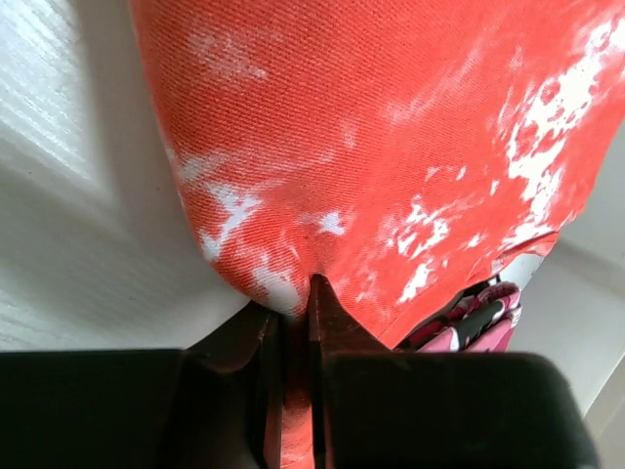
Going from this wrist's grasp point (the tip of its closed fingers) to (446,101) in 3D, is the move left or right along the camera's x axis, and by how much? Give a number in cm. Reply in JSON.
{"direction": "right", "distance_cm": 4.8}

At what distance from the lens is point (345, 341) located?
82 millimetres

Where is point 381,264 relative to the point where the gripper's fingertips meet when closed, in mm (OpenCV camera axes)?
(33, -6, 8)

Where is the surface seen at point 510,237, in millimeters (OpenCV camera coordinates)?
(117, -1, 229)

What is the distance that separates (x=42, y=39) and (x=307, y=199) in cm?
6.8

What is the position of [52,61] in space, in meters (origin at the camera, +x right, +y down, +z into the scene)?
(-0.055, -0.037, 0.078)

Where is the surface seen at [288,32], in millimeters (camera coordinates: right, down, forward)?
(-5, -42, 78)

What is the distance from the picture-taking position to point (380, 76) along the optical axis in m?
0.099

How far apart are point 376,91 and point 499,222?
0.136 meters

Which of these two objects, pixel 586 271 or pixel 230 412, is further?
pixel 586 271

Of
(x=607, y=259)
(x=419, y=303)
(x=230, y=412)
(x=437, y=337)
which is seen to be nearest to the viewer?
(x=230, y=412)

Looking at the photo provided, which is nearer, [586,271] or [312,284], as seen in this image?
[312,284]

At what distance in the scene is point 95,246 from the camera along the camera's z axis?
10.2cm

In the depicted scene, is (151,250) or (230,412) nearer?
(230,412)

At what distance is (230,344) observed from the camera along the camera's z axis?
0.081 m

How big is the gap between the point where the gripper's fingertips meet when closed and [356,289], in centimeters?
2.4

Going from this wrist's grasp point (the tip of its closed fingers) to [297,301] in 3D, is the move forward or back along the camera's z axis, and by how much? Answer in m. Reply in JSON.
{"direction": "back", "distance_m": 0.035}

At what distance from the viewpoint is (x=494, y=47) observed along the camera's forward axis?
0.399 ft

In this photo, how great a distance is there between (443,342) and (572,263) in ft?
1.520

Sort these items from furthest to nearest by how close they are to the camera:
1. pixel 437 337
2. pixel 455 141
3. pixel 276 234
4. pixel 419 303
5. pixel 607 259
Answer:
pixel 607 259, pixel 437 337, pixel 419 303, pixel 455 141, pixel 276 234

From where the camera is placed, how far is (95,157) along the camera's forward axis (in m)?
0.092

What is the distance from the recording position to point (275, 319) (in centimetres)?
10.1

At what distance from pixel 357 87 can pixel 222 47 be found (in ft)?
0.121

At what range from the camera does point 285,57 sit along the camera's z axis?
3.17 inches

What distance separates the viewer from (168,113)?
0.266 feet

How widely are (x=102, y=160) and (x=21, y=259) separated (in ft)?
0.100

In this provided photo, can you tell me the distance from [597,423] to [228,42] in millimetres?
643
